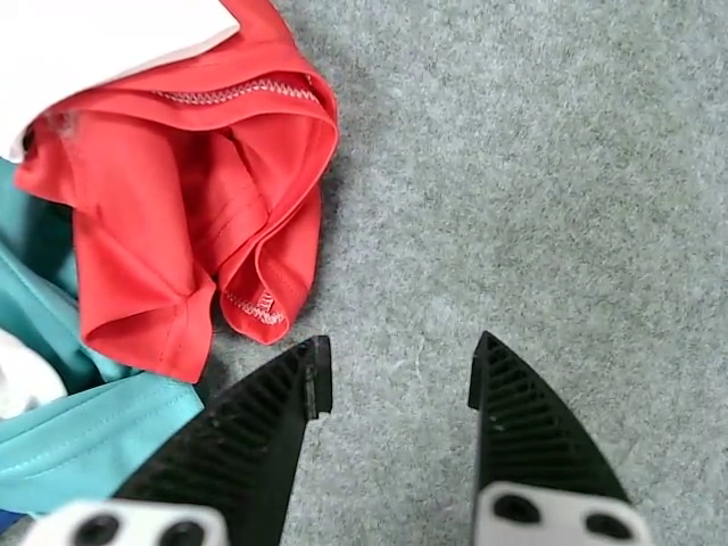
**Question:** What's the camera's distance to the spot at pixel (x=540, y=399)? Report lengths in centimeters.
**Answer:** roughly 10.3 centimetres

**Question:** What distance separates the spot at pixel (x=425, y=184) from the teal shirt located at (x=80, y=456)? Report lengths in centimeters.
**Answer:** roughly 17.9 centimetres

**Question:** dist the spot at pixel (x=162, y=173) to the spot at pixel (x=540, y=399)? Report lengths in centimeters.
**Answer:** roughly 13.9 centimetres

